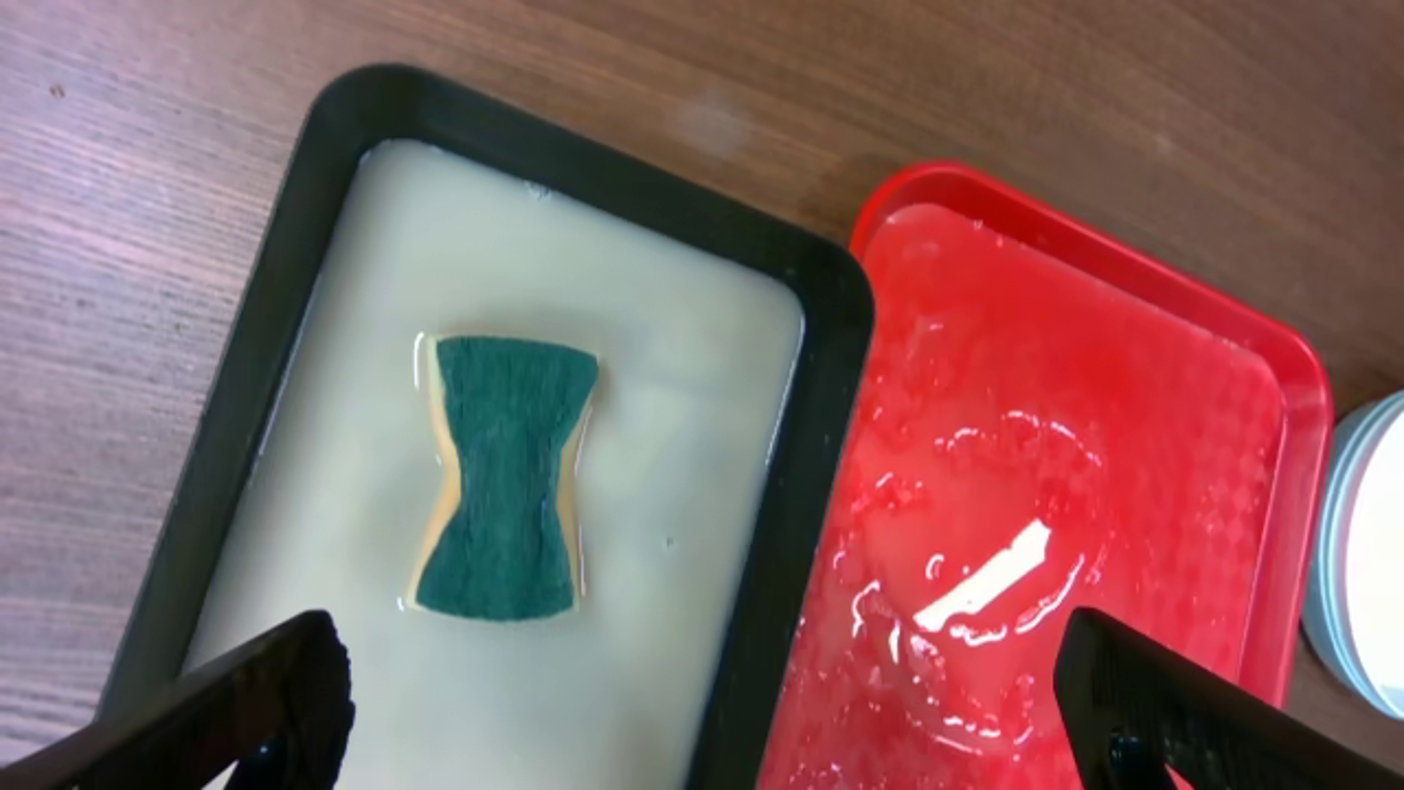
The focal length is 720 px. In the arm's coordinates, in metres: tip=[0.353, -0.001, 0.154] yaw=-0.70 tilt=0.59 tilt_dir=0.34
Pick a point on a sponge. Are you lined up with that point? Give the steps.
Sponge: at (510, 385)
Spot straight below the gripper: (559, 518)
Offset right in the image ≈ -0.017 m
Offset up in the image ≈ 0.042 m
Image right, in the arm's axes = (cos(yaw), sin(yaw)) = (cos(-0.70), sin(-0.70)) = (0.765, -0.644)
Image up, in the arm's axes = (-sin(yaw), cos(yaw)) = (0.644, 0.765)
Move = offset right * image right + offset up * image up = -0.017 * (0.765, -0.644) + 0.042 * (0.644, 0.765) = (0.014, 0.043) m
Target = tip + move = (0.353, -0.001) + (0.014, 0.043) = (0.367, 0.042) m
Length of the move = sqrt(0.014^2 + 0.043^2) = 0.045 m
Lined up (within 0.02 m)? 0.045 >= 0.02, so no
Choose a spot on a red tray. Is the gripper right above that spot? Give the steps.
Red tray: at (1089, 435)
Spot straight below the gripper: (559, 518)
Offset right in the image ≈ 0.249 m
Offset up in the image ≈ 0.026 m
Image right, in the arm's axes = (cos(yaw), sin(yaw)) = (cos(-0.70), sin(-0.70)) = (0.765, -0.644)
Image up, in the arm's axes = (-sin(yaw), cos(yaw)) = (0.644, 0.765)
Move = offset right * image right + offset up * image up = 0.249 * (0.765, -0.644) + 0.026 * (0.644, 0.765) = (0.207, -0.140) m
Target = tip + move = (0.353, -0.001) + (0.207, -0.140) = (0.560, -0.141) m
Length of the move = sqrt(0.207^2 + (-0.140)^2) = 0.250 m
Lined up (within 0.02 m)? 0.250 >= 0.02, so no
